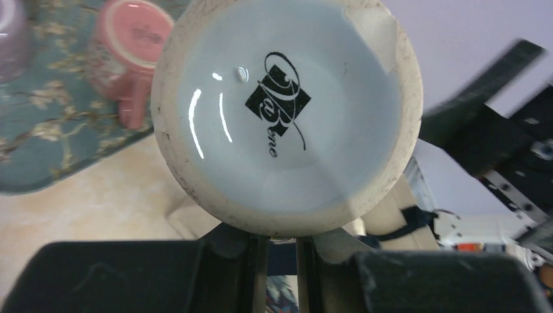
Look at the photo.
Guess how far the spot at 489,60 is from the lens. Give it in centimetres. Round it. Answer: 69 centimetres
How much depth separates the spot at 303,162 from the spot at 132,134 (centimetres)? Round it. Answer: 30 centimetres
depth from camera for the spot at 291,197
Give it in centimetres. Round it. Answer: 8 centimetres
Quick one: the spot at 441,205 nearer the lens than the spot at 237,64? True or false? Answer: false
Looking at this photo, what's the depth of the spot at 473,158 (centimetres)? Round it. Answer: 24 centimetres
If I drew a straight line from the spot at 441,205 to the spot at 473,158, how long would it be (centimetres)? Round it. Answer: 84 centimetres
